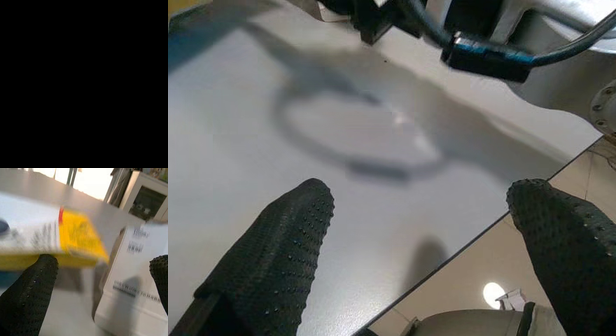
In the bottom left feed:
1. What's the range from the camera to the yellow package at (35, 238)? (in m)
0.118 metres
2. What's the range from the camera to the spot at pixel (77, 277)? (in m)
0.167 metres
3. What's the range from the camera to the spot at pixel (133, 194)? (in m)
0.991 metres
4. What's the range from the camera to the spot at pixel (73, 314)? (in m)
0.126 metres
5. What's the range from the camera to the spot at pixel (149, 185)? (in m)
0.942 metres
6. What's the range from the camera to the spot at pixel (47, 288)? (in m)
0.083 metres
